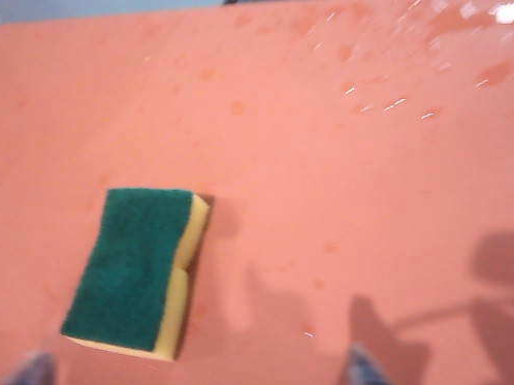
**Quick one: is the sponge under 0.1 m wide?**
Yes

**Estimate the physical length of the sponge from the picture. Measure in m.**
About 0.104 m

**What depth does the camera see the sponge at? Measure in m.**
About 0.300 m

